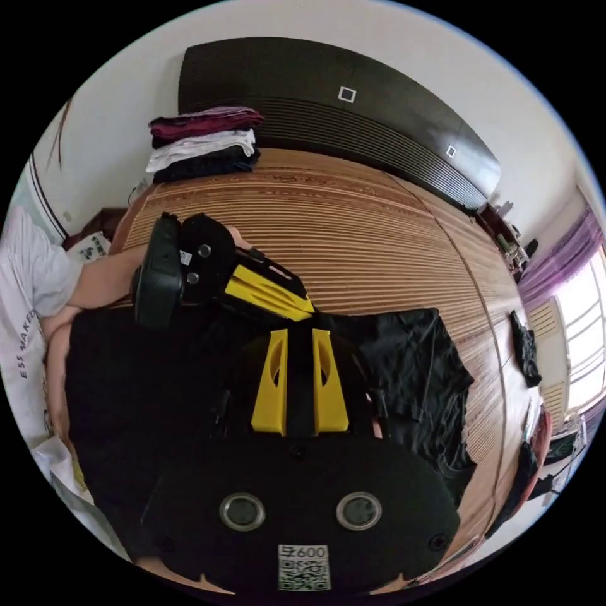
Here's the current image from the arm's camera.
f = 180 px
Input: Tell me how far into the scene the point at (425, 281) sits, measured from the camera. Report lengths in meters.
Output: Approximately 0.568 m.
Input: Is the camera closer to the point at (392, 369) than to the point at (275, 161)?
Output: Yes.
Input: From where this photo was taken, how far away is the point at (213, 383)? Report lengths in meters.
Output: 0.317 m.
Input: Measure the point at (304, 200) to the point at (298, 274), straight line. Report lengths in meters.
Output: About 0.357 m.
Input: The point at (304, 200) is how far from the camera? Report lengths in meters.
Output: The camera is 0.609 m from the point at (304, 200).
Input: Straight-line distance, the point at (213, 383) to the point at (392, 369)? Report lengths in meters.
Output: About 0.418 m.
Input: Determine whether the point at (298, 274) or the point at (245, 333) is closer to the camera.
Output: Going with the point at (245, 333).
